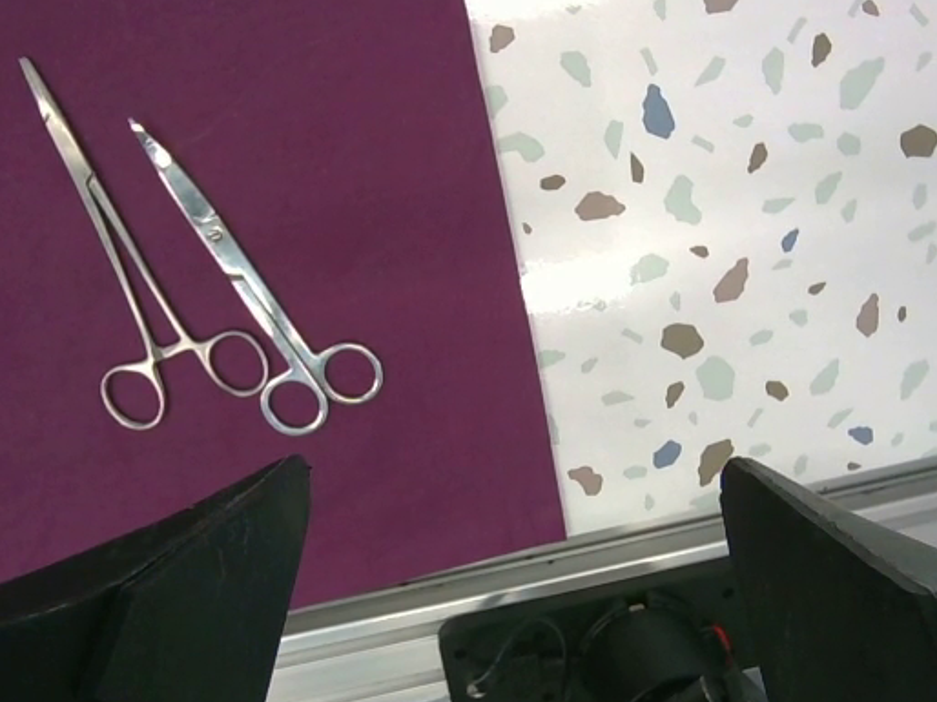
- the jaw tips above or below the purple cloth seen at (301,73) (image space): below
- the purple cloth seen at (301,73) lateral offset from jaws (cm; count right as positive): -8
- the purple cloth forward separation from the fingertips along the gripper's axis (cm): 18
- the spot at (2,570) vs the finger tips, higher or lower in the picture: lower
